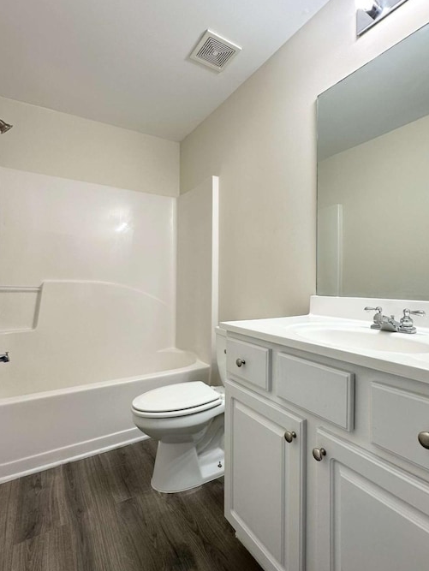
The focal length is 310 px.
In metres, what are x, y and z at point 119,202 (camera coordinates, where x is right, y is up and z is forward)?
(-0.78, 0.70, 2.66)

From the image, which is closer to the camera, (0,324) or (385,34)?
(385,34)

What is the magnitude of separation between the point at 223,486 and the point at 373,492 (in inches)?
44.9

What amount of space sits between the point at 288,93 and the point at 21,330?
2.31 meters

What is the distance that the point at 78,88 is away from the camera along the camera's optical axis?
2.13m

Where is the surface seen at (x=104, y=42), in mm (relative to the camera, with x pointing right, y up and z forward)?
(-583, 1317, 1709)

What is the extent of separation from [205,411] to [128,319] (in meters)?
1.38

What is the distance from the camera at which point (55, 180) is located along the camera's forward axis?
7.96ft

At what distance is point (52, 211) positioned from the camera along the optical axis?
2.43 meters

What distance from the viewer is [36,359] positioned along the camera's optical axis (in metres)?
2.33

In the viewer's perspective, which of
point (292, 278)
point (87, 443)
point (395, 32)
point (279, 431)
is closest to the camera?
point (279, 431)

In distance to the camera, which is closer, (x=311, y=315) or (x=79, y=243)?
(x=311, y=315)

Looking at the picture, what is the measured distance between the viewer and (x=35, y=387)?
232 cm

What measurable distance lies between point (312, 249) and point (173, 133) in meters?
1.90

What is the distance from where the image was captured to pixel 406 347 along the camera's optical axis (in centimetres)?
93

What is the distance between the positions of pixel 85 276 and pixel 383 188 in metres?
2.18

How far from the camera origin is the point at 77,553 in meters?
1.23

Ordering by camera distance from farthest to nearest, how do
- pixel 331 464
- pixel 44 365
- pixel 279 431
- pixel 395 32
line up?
pixel 44 365 > pixel 395 32 > pixel 279 431 > pixel 331 464

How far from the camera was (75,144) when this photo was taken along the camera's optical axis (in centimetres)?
251

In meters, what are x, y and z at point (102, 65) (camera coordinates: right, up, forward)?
(-0.66, 1.32, 1.89)

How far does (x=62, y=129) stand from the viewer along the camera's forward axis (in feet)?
8.05

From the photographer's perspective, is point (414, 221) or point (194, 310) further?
point (194, 310)

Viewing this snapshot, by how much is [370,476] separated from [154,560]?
0.96 metres
